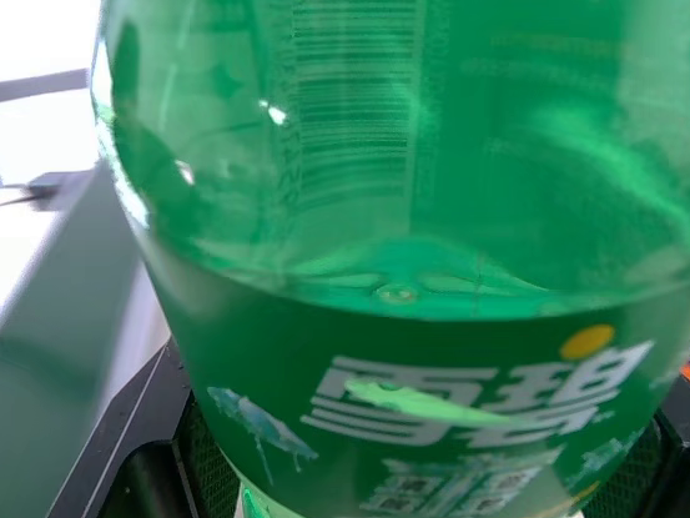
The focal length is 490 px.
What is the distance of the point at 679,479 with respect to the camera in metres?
0.06

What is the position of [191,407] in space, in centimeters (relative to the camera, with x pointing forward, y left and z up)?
(6.5, 2.0, -2.0)

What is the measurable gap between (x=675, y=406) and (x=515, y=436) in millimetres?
27

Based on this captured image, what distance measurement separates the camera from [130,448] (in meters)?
0.06

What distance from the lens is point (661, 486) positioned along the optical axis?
0.203 ft

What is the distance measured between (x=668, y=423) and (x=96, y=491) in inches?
2.76

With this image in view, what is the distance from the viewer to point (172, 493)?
6.4 centimetres

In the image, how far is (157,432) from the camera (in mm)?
62

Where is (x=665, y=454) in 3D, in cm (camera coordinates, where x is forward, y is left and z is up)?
(6.1, -4.0, -2.5)

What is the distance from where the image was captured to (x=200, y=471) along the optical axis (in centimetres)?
6.6

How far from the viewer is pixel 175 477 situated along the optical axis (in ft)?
0.21

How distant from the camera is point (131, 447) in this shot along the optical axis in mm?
60

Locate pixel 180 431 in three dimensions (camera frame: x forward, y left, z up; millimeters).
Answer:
(62, 21, -22)

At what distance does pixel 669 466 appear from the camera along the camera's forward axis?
0.198 ft
